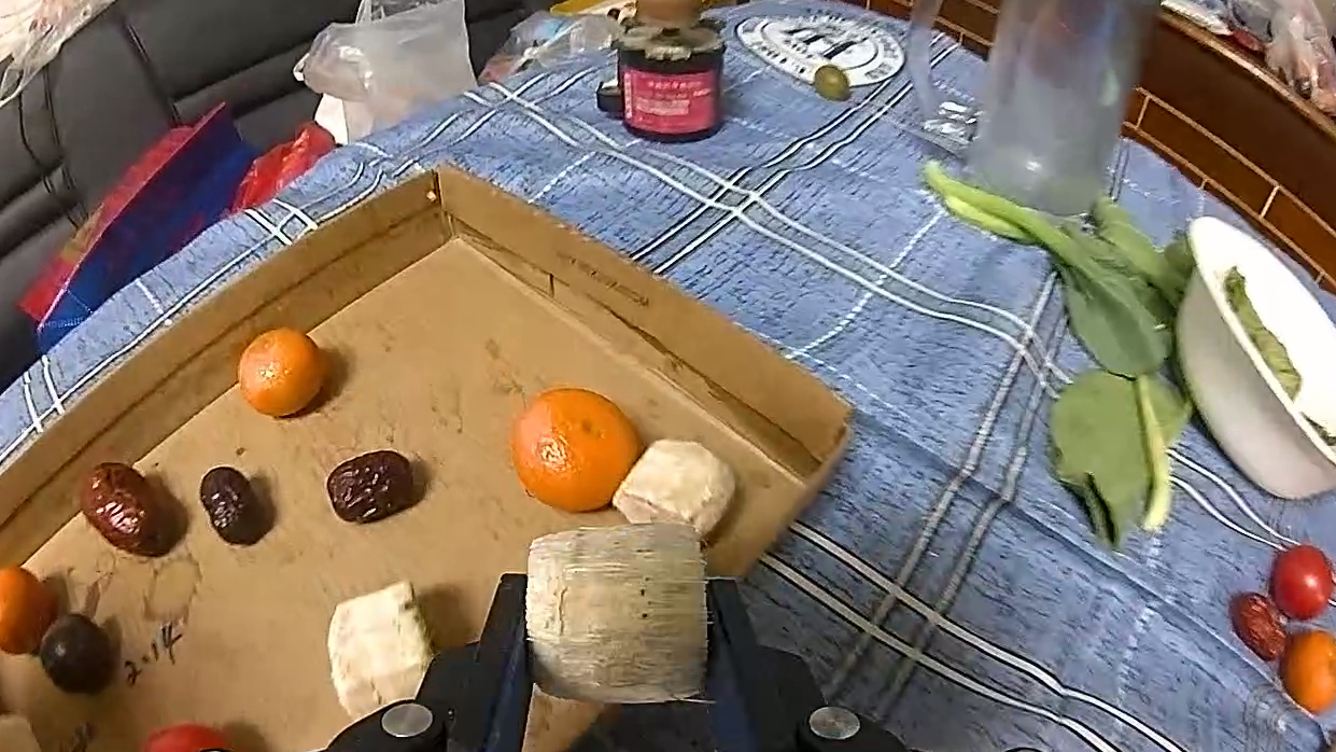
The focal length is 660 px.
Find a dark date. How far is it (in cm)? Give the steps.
Location: (366, 488)
Edges: (362, 455), (381, 518)
Apparent size = sqrt((381 - 362)**2 + (518 - 455)**2) = 66 px
Actual size ~ 2.0 cm
Distance = focal length * actual size / apparent size = 660 * 2.0 / 66 = 20.0 cm
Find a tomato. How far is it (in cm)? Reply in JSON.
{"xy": [169, 746], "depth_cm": 12.9}
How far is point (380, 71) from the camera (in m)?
0.61
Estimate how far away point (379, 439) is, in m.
0.22
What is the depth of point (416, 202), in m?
0.27
